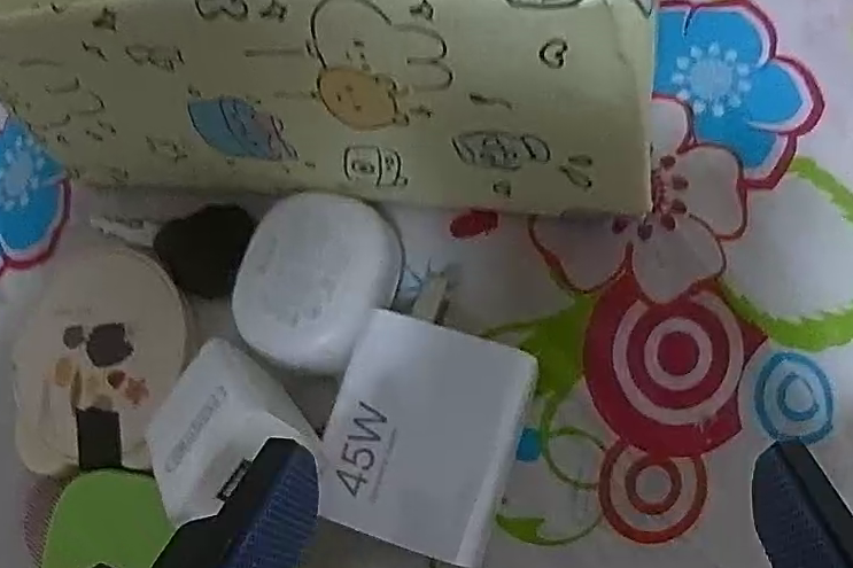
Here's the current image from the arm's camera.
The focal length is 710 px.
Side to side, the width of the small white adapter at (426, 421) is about 0.045m.
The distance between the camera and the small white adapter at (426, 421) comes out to 0.166m.
